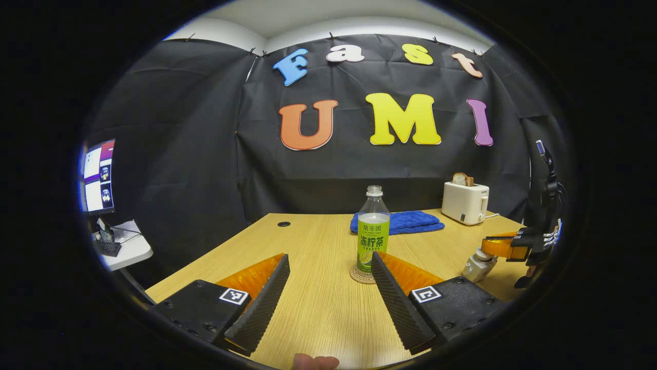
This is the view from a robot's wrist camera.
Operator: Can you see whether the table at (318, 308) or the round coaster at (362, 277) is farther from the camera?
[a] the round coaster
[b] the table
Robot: [a] the round coaster
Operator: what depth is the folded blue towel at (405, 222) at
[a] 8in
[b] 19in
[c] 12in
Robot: [b] 19in
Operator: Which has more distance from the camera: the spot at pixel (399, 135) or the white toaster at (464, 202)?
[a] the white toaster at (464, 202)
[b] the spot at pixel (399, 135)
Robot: [b] the spot at pixel (399, 135)
